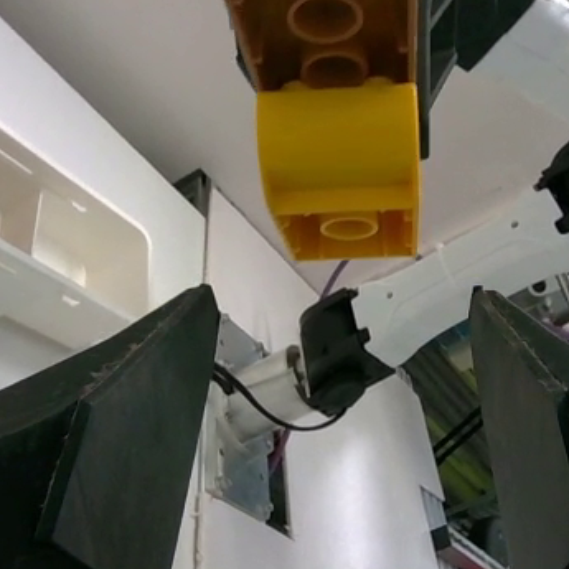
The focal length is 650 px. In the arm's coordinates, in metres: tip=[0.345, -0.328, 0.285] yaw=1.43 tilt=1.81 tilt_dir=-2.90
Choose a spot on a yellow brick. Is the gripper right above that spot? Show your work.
Yellow brick: at (338, 164)
Going straight down, the gripper lands: left of the picture
Offset right in the picture ≈ -0.031 m (as if seen from straight overhead; perspective puts the point's pixel right of the landing spot)
Offset up in the picture ≈ -0.011 m
Picture right, in the arm's axes = (cos(yaw), sin(yaw)) = (cos(1.43), sin(1.43)) = (0.140, 0.990)
Picture up, in the arm's axes = (-sin(yaw), cos(yaw)) = (-0.990, 0.140)
Move = offset right · picture right + offset up · picture up = -0.031 · (0.140, 0.990) + (-0.011) · (-0.990, 0.140) = (0.007, -0.032) m
New position = tip + move = (0.345, -0.328) + (0.007, -0.032) = (0.352, -0.360) m
Distance to move = √(0.007² + (-0.032)²) = 0.033 m
Lined up (within 0.02 m)? 0.033 ≥ 0.02, so no
